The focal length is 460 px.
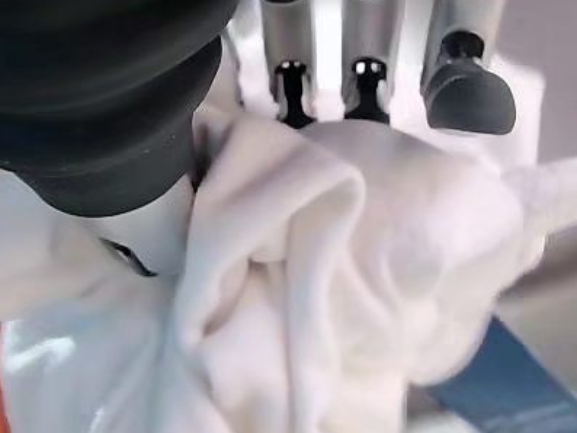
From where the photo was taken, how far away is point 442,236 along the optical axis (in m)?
0.107

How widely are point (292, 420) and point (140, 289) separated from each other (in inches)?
1.84

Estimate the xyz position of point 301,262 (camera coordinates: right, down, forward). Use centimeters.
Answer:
(0.3, 1.0, 10.4)

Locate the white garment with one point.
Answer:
[284, 311]

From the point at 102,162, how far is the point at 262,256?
0.149 feet

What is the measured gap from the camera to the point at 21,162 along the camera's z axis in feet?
0.223

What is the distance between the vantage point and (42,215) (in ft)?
0.335

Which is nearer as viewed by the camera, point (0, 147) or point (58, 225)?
point (0, 147)

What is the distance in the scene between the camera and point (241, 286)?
4.16 inches

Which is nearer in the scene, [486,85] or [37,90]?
[37,90]

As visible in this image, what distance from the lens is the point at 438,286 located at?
109 millimetres

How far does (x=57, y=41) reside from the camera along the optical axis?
49 mm

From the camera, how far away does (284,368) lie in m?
0.105

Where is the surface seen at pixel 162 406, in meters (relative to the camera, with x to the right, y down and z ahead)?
(-0.027, 0.041, 0.101)

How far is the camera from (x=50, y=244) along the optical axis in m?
0.104

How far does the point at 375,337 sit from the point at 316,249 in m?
0.028

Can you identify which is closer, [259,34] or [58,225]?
[58,225]

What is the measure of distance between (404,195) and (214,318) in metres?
0.054
